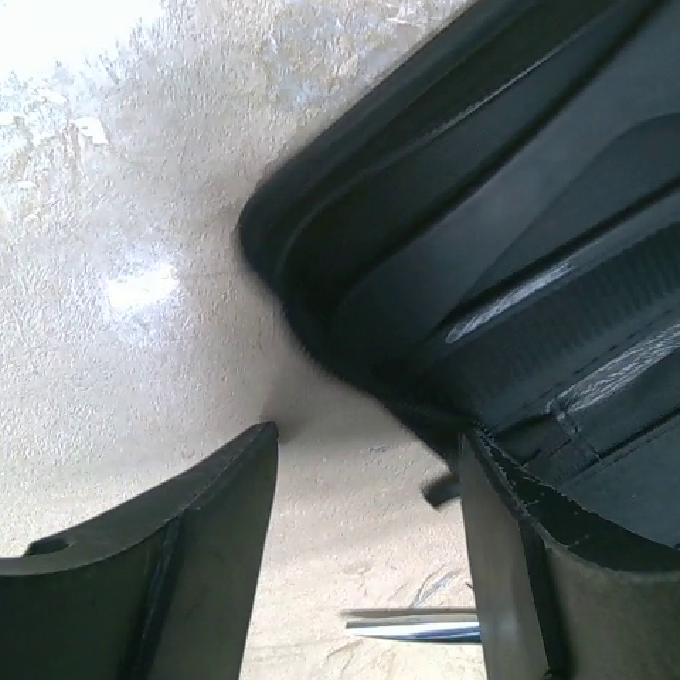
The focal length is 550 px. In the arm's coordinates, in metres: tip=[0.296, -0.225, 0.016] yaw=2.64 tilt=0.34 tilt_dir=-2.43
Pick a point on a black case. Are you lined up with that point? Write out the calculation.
Black case: at (560, 241)
Spot straight below the gripper: (365, 422)
Gap right in the image: about 0.046 m
Gap up in the image: about 0.053 m
Image right, in the arm's axes = (cos(yaw), sin(yaw)) = (cos(2.64), sin(2.64)) = (-0.877, 0.481)
Image up, in the arm's axes = (-sin(yaw), cos(yaw)) = (-0.481, -0.877)
Move = gap right * image right + gap up * image up = 0.046 * (-0.877, 0.481) + 0.053 * (-0.481, -0.877) = (-0.066, -0.024) m
Target = tip + move = (0.296, -0.225) + (-0.066, -0.024) = (0.230, -0.249) m
Length of the move = sqrt((-0.066)^2 + (-0.024)^2) = 0.070 m
Lined up (within 0.02 m)? 0.070 >= 0.02, so no
